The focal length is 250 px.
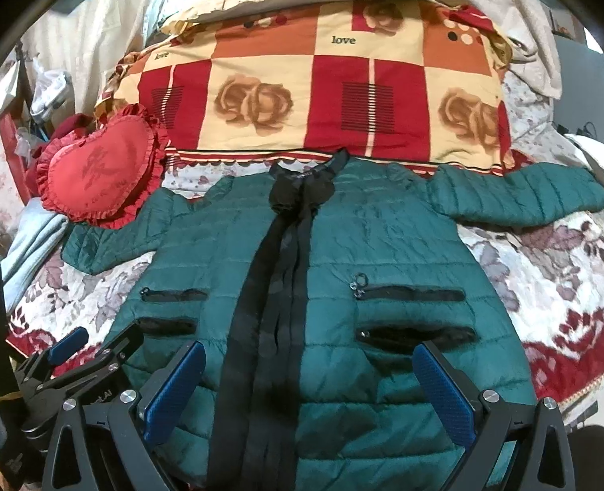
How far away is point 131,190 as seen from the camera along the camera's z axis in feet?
1.75

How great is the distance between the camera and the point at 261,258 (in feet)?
0.88

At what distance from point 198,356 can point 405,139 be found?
0.55m

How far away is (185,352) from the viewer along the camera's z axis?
0.290 feet

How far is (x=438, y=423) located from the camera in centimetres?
12.4

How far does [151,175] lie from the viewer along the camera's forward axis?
57.2cm

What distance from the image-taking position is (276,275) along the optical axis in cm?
25.9

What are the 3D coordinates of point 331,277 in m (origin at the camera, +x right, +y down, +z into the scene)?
(0.029, 0.032, 0.241)

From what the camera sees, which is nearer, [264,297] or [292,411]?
[292,411]

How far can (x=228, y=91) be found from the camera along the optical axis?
0.51m

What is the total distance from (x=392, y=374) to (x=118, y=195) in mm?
699

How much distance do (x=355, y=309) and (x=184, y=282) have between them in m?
0.20

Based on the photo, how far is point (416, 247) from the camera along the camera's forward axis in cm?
25.8

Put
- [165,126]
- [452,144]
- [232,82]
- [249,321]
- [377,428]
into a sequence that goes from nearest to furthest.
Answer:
[377,428], [249,321], [452,144], [232,82], [165,126]

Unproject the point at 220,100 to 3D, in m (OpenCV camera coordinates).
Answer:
(-0.204, -0.371, 0.523)

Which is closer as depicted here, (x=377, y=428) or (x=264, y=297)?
(x=377, y=428)

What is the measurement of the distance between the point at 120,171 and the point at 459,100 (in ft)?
2.83

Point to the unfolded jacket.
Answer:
(343, 308)
